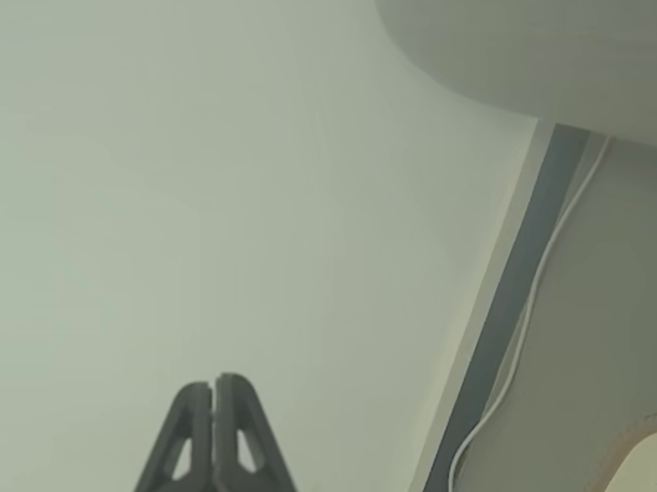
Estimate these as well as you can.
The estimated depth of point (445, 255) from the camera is 79.2 cm.
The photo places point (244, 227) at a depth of 69.1 cm.
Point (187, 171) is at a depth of 64.9 cm.
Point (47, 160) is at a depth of 59.5 cm.
